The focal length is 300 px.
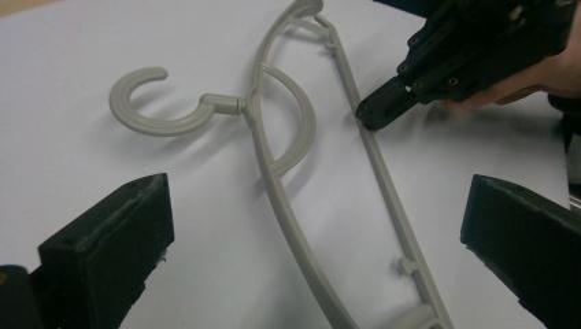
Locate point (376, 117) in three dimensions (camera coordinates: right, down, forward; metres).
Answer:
(0.064, -0.035, 0.222)

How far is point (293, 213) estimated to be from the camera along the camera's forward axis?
0.19 m

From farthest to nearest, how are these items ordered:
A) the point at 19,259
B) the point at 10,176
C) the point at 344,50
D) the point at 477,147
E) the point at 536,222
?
the point at 344,50 → the point at 477,147 → the point at 10,176 → the point at 19,259 → the point at 536,222

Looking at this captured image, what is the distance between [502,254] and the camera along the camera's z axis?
78 millimetres

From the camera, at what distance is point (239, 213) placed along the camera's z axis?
0.18m

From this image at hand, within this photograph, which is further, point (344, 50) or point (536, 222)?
point (344, 50)

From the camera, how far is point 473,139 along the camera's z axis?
25.6 cm

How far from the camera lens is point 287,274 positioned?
16.2cm

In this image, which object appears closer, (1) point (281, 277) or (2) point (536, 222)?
(2) point (536, 222)

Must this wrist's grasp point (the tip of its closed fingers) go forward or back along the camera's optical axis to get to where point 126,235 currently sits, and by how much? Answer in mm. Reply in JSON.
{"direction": "back", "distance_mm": 47}

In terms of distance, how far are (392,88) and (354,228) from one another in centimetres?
10.5

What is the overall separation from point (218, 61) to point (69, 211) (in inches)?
7.01

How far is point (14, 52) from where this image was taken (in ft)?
0.82

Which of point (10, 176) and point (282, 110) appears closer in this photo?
point (10, 176)

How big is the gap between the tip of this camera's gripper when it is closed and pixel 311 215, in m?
0.08

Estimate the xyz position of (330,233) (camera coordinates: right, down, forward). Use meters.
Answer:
(0.024, 0.042, 0.181)

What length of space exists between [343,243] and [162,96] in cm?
18.1

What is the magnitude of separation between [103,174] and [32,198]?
38mm

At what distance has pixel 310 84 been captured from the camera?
27.6 centimetres

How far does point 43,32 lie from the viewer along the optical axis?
27.5 centimetres

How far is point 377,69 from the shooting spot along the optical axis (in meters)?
0.31

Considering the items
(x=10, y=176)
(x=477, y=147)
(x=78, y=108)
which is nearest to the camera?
(x=10, y=176)

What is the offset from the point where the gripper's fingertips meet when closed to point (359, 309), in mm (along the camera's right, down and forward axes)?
(27, 68, 42)

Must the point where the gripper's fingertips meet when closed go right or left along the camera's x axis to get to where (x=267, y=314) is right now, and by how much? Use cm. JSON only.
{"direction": "left", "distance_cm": 2.1}

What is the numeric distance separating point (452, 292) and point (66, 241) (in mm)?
184

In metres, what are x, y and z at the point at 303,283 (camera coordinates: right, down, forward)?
(0.007, 0.064, 0.160)

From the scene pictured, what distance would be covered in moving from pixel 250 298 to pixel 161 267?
0.163 feet
